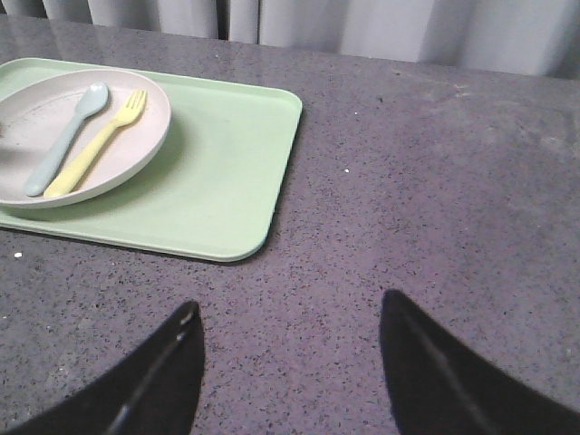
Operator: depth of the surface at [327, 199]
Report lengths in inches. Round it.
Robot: ~17 in
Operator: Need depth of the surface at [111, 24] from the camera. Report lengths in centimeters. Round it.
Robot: ~69 cm
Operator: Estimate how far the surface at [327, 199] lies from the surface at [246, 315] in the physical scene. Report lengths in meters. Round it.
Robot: ~0.14 m
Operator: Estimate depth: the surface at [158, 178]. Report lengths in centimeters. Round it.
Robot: ~43 cm
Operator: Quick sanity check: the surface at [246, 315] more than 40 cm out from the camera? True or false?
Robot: False
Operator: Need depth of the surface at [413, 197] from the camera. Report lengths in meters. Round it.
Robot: ~0.43 m
